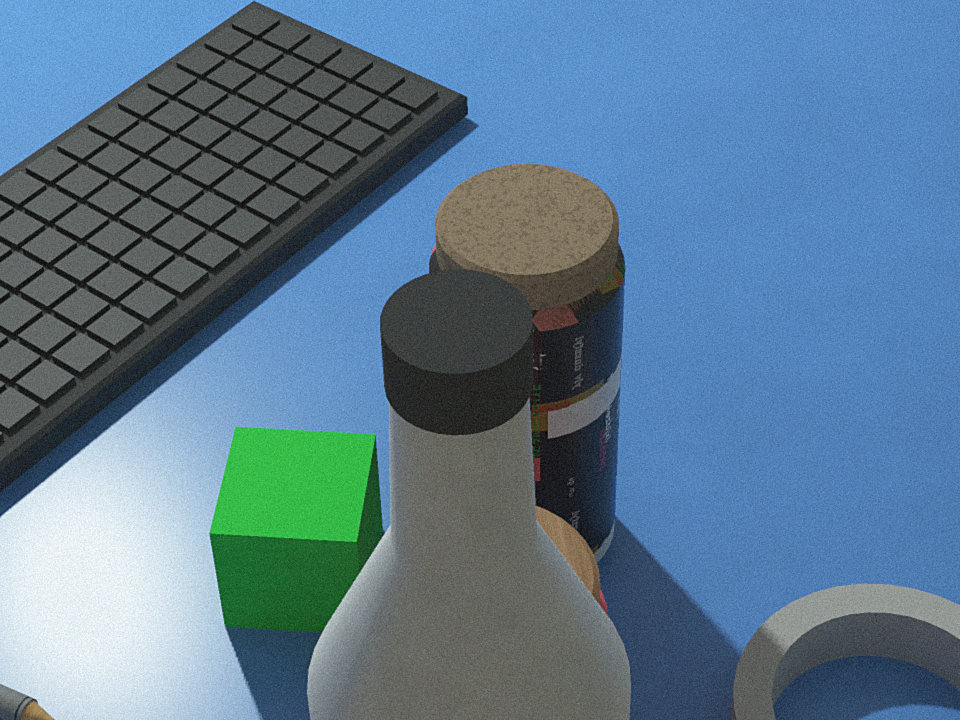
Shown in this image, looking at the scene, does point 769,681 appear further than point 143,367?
No

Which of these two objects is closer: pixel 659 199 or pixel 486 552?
pixel 486 552

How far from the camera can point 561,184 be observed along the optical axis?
0.667 m

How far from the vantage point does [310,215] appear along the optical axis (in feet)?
2.863

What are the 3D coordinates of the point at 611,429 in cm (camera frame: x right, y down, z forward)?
(4.5, 2.4, 70.2)

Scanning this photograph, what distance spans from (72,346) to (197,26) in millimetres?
243

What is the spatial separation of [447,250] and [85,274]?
24.8 centimetres

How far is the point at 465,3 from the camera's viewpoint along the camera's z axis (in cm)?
100.7

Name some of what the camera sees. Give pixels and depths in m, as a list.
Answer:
- keyboard (185,207): 0.877 m

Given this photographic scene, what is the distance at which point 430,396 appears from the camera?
1.305ft

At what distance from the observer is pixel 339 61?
946 millimetres

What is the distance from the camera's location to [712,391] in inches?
31.97

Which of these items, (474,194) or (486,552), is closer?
(486,552)

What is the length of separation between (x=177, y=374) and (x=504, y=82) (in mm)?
233

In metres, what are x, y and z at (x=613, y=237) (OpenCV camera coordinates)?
(0.042, -0.039, 0.649)

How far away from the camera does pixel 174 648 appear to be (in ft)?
2.379

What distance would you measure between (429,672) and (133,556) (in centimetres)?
33.3

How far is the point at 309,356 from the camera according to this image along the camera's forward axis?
83.0cm
